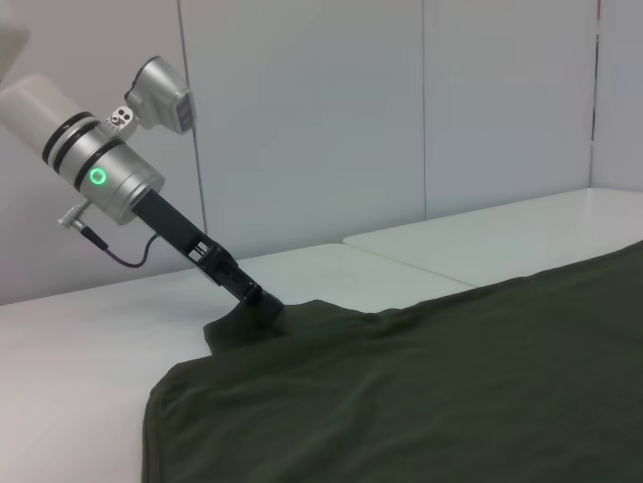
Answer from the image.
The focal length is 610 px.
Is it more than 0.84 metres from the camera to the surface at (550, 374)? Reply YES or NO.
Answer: NO
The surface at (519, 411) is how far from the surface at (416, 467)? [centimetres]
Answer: 9.8 centimetres
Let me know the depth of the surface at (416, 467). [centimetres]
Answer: 35.9 centimetres
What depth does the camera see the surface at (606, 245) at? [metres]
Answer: 0.810 metres
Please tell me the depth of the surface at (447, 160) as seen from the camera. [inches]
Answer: 41.2 inches
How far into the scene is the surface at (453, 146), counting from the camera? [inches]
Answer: 41.2 inches
